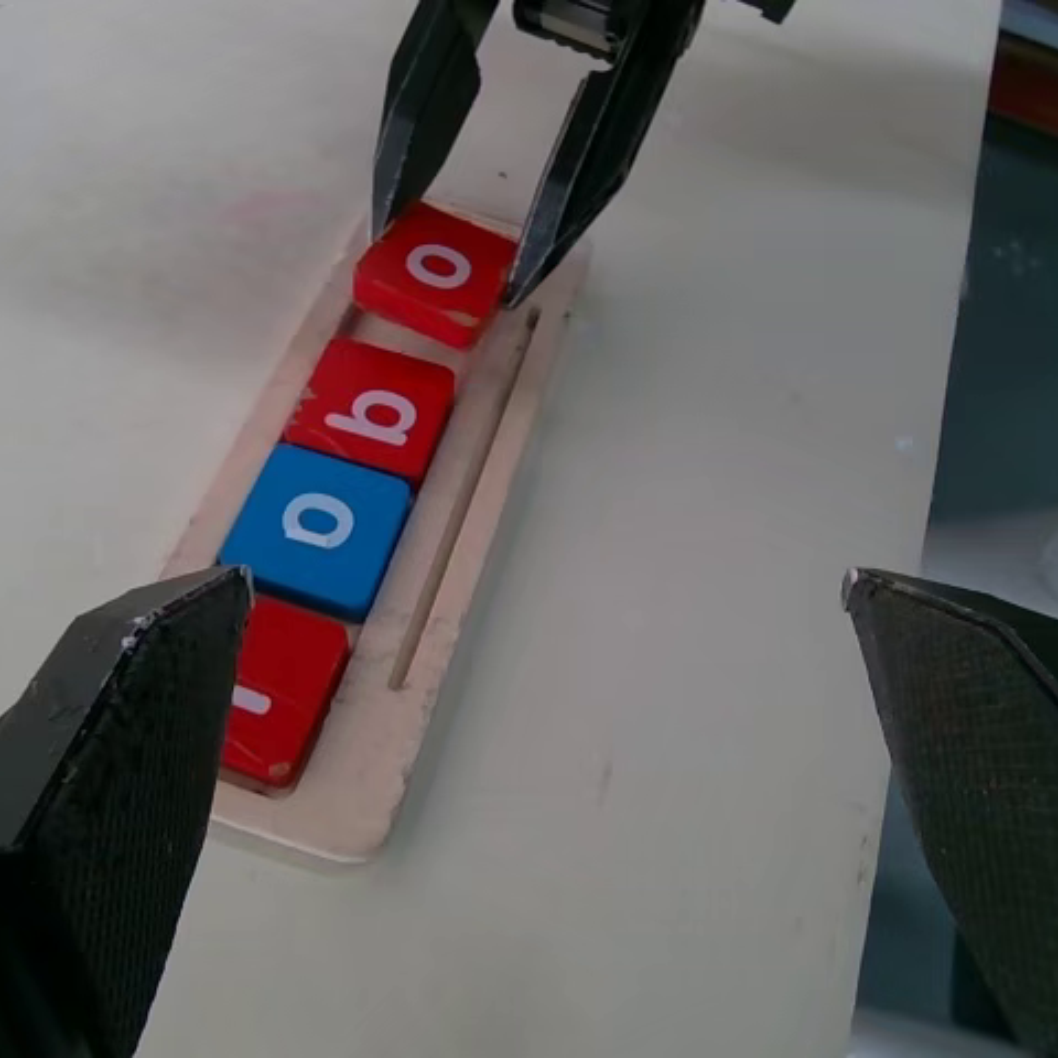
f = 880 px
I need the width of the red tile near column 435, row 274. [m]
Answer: 0.030 meters
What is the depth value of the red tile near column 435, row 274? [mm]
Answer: 190 millimeters
